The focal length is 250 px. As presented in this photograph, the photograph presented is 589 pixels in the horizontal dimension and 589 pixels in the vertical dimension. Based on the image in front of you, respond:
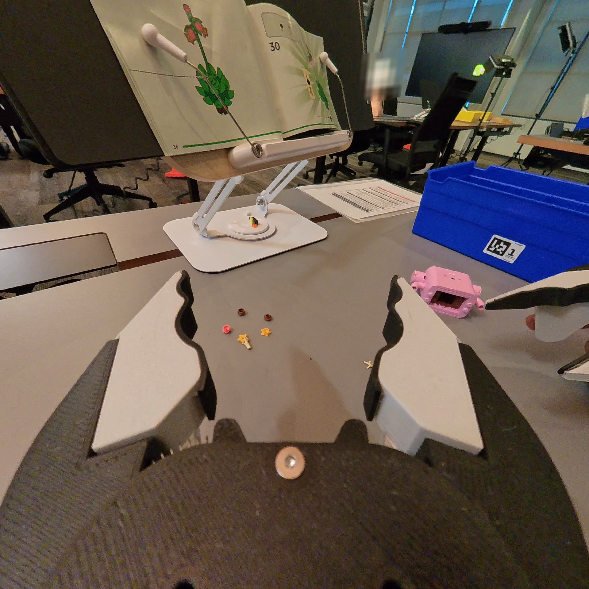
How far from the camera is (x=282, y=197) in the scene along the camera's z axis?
1.761ft

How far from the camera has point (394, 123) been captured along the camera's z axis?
1.978 m

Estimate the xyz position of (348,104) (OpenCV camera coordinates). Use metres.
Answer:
(0.076, -0.270, 0.352)

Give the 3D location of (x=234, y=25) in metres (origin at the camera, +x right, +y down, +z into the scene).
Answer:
(-0.049, -0.218, 0.201)

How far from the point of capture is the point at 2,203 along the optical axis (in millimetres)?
1847

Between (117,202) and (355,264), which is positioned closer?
(355,264)

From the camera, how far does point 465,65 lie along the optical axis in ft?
14.729

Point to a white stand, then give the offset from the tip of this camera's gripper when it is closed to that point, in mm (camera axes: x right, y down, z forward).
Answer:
[245,236], offset (-73, -73, 217)

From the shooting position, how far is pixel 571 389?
8.70 inches

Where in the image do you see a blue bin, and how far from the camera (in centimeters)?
(510, 210), 33.2 centimeters

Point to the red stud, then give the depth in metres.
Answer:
[226, 329], 0.236 metres

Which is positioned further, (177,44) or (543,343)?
(543,343)

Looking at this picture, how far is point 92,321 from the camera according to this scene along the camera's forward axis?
0.232 meters

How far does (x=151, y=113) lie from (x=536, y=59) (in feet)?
25.926

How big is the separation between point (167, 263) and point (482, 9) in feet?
26.751

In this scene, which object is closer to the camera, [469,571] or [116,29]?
[469,571]

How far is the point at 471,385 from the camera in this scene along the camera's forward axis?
0.231ft

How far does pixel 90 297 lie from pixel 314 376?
0.795 feet

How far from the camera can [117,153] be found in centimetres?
14.6

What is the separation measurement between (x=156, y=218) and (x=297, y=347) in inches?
13.18

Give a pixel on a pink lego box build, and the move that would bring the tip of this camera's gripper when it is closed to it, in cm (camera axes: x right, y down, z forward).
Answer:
[445, 291], offset (16.4, 1.2, 11.5)
